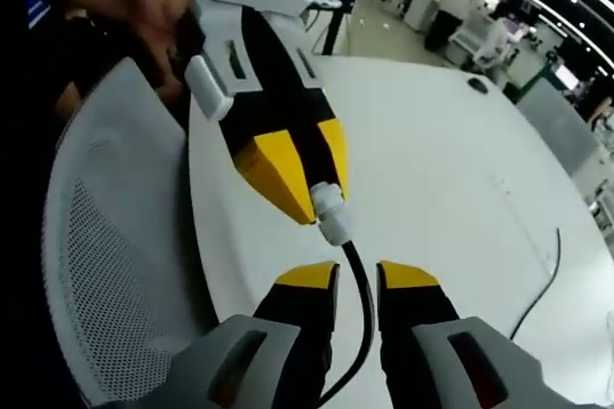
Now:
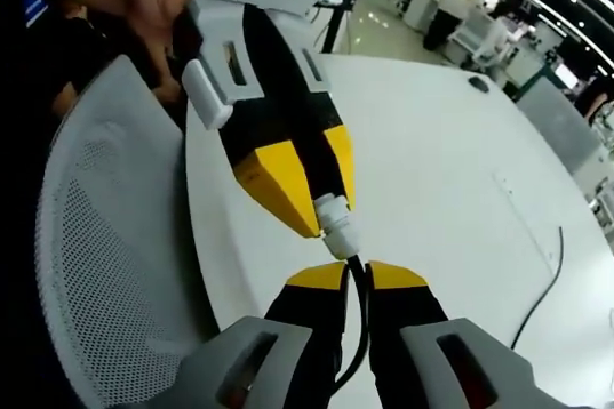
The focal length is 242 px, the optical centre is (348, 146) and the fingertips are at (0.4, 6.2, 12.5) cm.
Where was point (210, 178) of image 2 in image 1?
[214, 178]
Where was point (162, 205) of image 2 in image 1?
[165, 203]
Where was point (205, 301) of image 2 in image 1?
[205, 296]
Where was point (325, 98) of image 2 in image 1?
[318, 94]
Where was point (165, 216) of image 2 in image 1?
[167, 214]
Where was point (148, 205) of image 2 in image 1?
[152, 202]
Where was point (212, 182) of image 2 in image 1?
[215, 182]
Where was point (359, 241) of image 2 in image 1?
[352, 228]
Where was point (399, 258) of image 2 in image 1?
[404, 257]
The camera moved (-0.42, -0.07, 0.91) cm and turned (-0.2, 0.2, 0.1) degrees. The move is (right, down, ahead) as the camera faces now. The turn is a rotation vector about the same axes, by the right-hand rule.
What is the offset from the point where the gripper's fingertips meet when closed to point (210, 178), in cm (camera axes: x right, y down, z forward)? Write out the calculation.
Match in image 1: (214, 178)
Lens distortion: too large to triangulate
Depth by eye ≈ 28.4 cm
Right of the camera ≈ -18.3 cm
Down from the camera ≈ 4.4 cm
From the fingertips = (right, down, depth) - fingertips = (-18.3, 4.4, 28.4) - (0.4, 6.2, 12.5) = (-18.7, -1.8, 15.9) cm
Between the fingers? no
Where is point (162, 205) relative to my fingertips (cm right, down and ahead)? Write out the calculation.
Match in image 1: (165, 203)
Lens distortion: too large to triangulate
Depth by eye ≈ 22.4 cm
Right of the camera ≈ -22.5 cm
Down from the camera ≈ 7.2 cm
From the fingertips = (right, down, depth) - fingertips = (-22.5, 7.2, 22.4) - (0.4, 6.2, 12.5) = (-22.9, 1.0, 9.9) cm
Between the fingers? no
